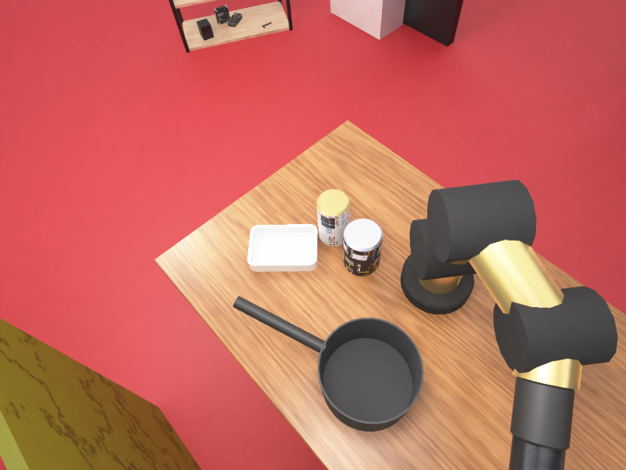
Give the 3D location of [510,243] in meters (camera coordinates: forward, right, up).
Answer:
(0.581, 0.260, -0.011)

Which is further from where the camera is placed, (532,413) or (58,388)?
(58,388)

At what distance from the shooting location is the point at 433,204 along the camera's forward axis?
63.1 centimetres

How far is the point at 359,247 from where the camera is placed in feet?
2.67

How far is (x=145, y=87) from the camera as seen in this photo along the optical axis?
90.71 inches

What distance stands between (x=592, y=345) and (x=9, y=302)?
6.189 ft

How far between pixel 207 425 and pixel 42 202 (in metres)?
1.25

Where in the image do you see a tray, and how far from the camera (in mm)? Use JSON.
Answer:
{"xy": [283, 247], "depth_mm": 946}

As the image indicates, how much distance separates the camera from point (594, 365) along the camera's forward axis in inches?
30.90

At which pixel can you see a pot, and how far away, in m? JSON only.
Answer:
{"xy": [359, 367], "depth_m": 0.802}

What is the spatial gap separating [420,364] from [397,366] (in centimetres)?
9.3

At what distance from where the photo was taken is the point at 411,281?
0.85 m

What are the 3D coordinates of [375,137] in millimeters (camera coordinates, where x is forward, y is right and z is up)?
(2025, 289, 447)

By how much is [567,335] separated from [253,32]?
2.39 metres

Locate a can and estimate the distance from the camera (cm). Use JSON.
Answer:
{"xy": [332, 216], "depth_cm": 84.3}

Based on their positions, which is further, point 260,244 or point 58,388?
point 260,244

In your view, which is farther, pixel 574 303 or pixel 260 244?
pixel 260 244

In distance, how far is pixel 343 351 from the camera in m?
0.82

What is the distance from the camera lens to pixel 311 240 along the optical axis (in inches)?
37.49

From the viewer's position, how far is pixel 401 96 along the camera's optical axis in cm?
215.7
